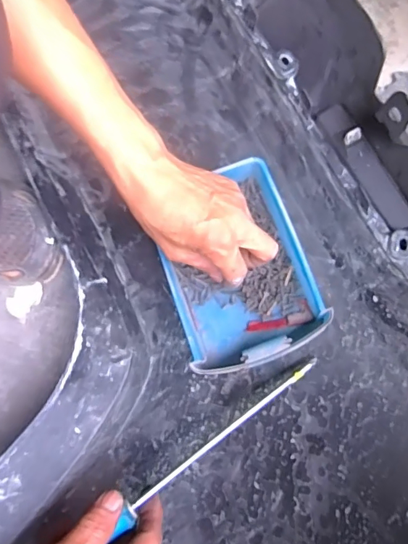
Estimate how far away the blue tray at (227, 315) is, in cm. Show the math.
Endpoints: (214, 171), (296, 350)
Real size ≈ 19.1 cm
Size in pixels = √((296 - 214)² + (350 - 171)²) = 197 px
Focal length ≈ 460 px
Depth = focal length · real size / size in pixels = 460 · 19.1 / 197 = 44.6 cm
